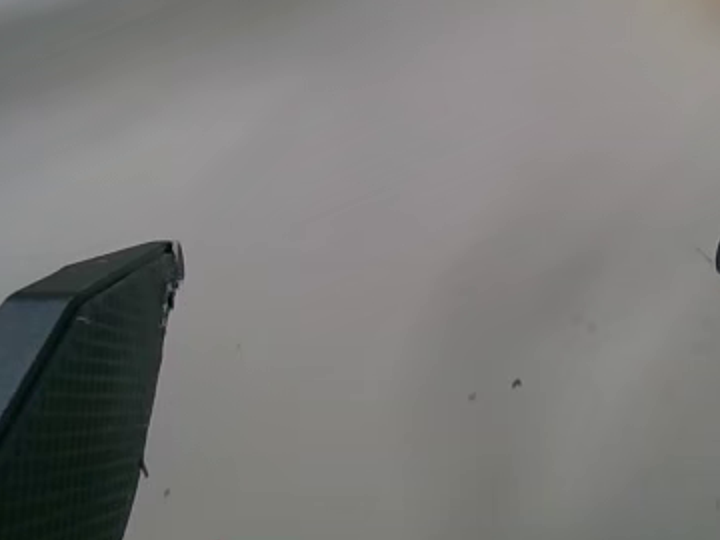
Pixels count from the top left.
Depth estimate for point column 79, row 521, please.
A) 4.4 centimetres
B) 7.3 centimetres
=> B
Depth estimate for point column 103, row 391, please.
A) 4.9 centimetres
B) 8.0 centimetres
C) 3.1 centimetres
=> B
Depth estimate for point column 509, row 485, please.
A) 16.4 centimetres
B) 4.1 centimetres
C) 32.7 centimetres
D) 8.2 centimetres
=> A
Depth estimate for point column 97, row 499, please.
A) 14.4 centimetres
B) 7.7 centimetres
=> B
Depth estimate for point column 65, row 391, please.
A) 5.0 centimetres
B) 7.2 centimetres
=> B
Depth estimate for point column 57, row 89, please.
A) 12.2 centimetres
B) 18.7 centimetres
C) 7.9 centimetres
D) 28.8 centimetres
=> D
